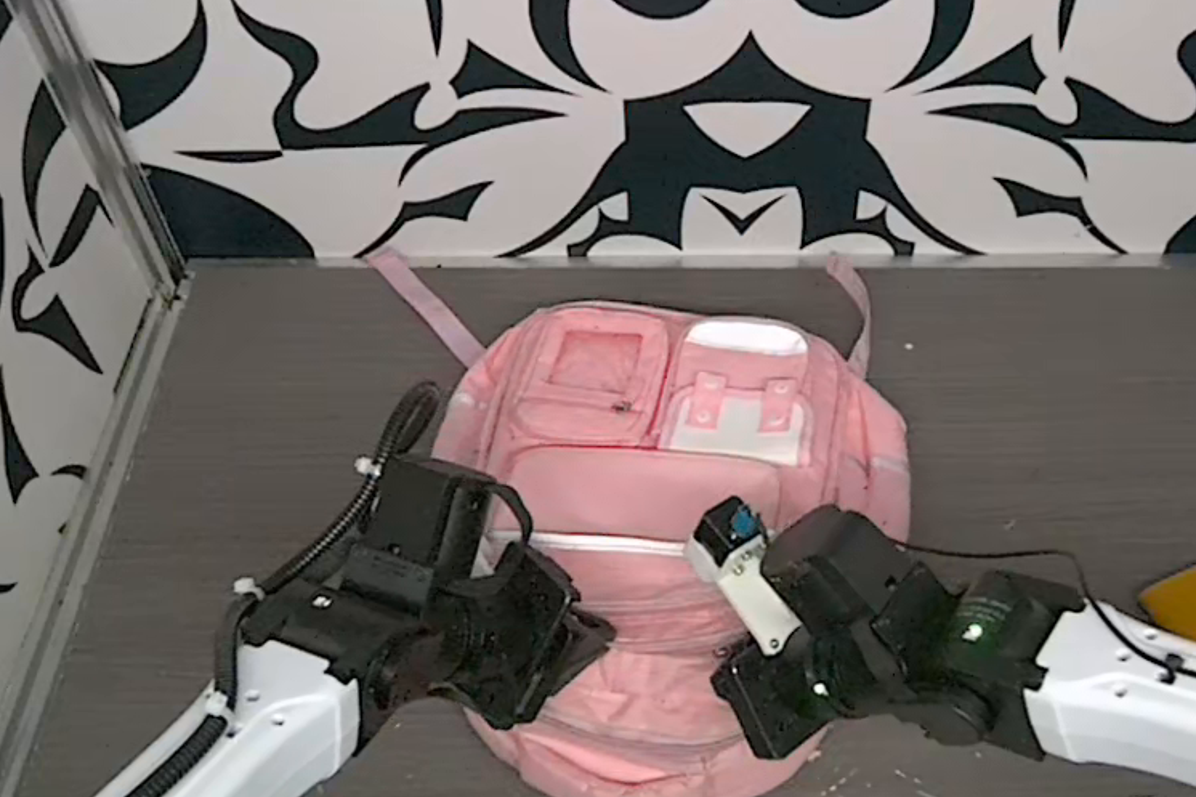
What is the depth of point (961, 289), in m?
1.274
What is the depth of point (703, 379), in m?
1.006
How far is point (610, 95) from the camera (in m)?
1.141
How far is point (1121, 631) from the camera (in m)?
0.565
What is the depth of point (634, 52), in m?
1.104
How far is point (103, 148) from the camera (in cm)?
114.1
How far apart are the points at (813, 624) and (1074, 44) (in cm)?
69.5
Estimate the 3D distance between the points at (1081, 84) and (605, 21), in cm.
44.8
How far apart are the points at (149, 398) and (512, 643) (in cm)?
63.0
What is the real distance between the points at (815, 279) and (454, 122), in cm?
39.2
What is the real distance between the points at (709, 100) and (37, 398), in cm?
64.7
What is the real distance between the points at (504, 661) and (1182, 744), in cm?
38.1
